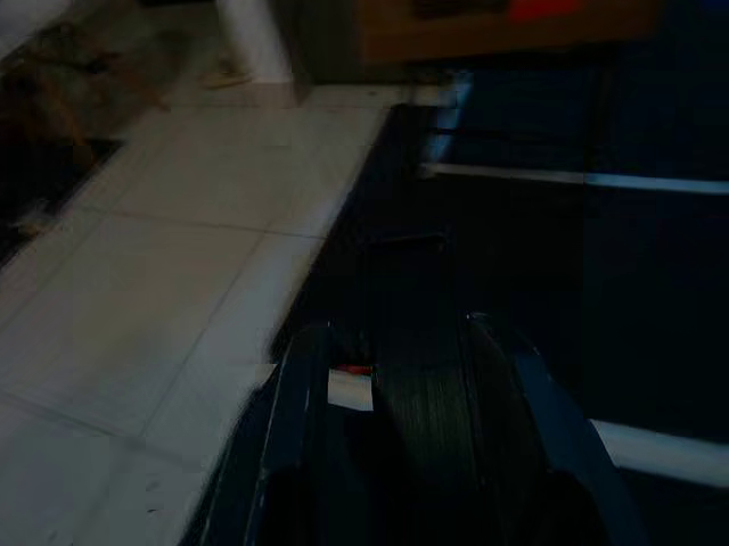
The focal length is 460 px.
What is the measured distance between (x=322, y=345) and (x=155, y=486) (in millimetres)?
961

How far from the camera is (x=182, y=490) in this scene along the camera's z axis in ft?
2.84

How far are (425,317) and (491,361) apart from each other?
19 mm

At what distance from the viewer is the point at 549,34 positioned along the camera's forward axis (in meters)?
0.73

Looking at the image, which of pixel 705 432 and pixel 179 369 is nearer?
pixel 705 432

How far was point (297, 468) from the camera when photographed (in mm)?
65

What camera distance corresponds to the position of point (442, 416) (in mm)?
90

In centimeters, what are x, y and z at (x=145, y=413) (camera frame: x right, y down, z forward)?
(-45.2, 30.6, 97.7)

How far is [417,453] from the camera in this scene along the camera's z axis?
87 mm

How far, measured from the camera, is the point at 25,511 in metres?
0.92

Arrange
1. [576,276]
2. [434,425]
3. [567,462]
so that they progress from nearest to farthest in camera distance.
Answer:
[567,462] → [434,425] → [576,276]

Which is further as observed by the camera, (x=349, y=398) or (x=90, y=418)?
(x=90, y=418)

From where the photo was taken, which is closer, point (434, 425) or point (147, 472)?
point (434, 425)

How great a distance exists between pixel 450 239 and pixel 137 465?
39.47 inches

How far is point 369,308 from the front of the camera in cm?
10.6

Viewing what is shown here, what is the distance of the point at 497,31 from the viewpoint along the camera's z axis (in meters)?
0.74

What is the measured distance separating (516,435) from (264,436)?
0.126 ft

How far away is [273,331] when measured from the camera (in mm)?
1015

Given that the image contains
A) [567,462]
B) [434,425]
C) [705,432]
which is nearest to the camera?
[567,462]

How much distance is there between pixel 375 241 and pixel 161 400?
1008 mm

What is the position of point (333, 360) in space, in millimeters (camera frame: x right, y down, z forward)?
(-6, 20, 99)

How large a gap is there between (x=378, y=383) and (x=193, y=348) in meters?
1.03

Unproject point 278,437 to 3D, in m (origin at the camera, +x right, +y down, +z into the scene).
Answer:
(-0.012, 0.025, 0.069)
